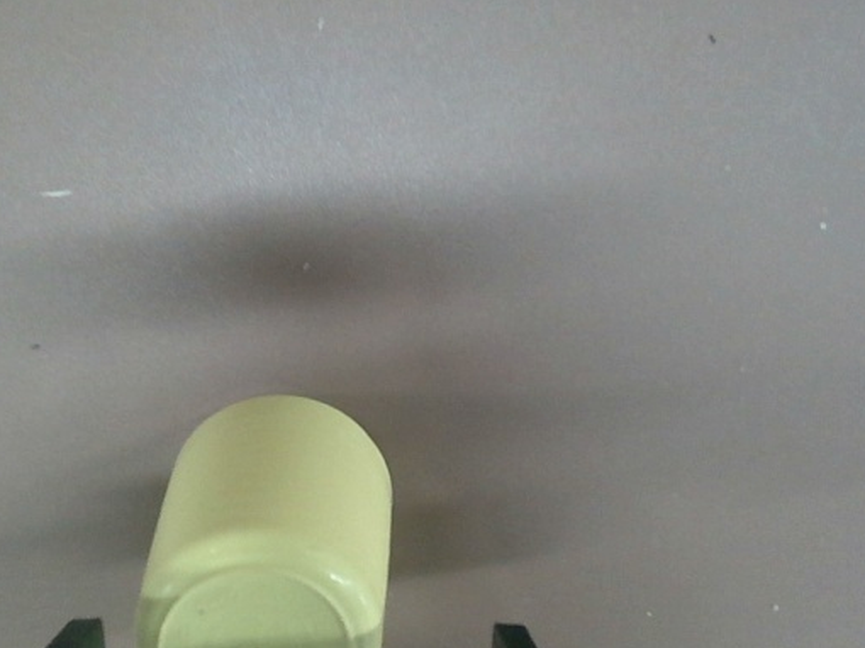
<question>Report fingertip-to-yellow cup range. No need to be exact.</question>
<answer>Around 4 cm</answer>
